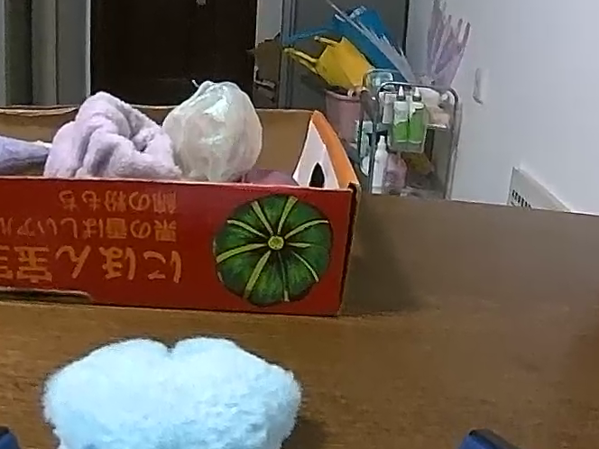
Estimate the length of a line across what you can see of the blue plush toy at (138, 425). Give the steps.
Real size: about 8.6 cm
Edge pixels: (48, 425), (295, 425)
Apparent size = 295 - 48 = 247 px
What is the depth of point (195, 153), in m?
0.390
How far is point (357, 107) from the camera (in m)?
2.353
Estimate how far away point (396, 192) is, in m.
2.040
